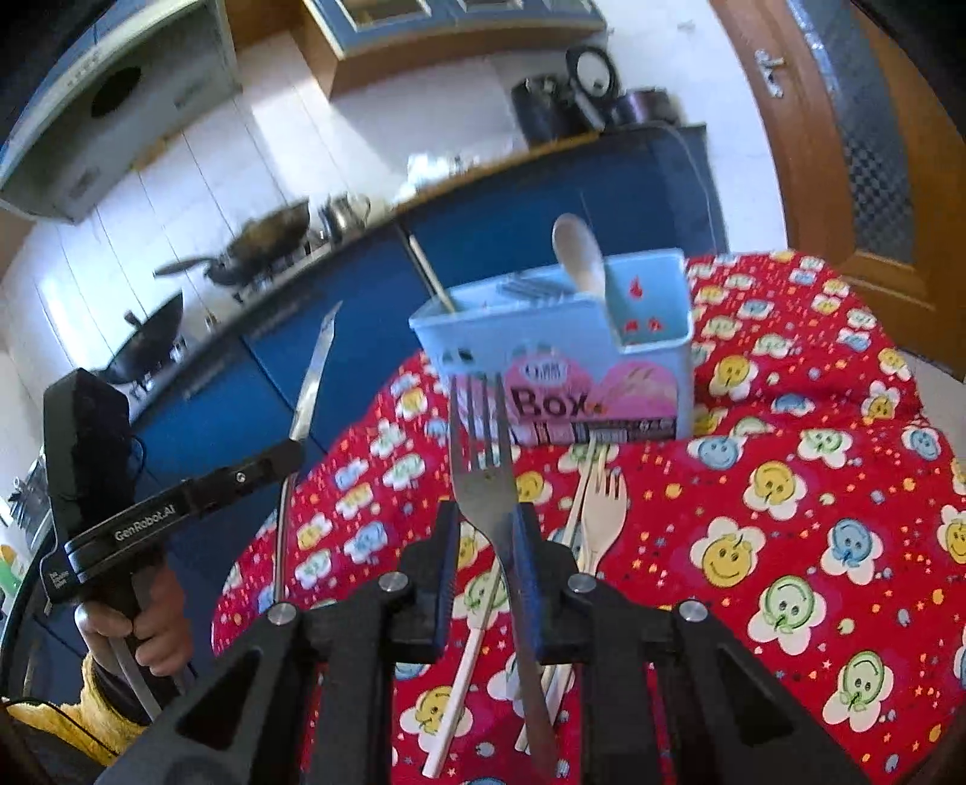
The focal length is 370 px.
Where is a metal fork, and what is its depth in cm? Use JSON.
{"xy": [484, 491], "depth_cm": 13.1}
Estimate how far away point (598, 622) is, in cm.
6.6
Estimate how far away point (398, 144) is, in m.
0.983
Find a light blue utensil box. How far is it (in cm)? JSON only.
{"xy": [585, 366], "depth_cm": 21.6}
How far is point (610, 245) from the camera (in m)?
0.913
